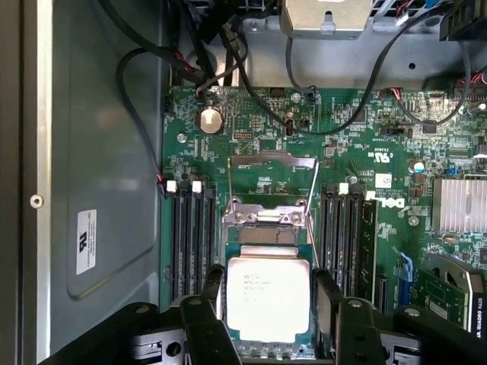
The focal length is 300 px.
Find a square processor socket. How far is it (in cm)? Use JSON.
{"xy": [268, 288], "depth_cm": 13.7}
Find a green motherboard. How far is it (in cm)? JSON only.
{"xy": [391, 156], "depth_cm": 24.6}
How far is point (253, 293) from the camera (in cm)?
13.8
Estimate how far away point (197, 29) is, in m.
0.258
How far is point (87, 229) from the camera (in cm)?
14.8
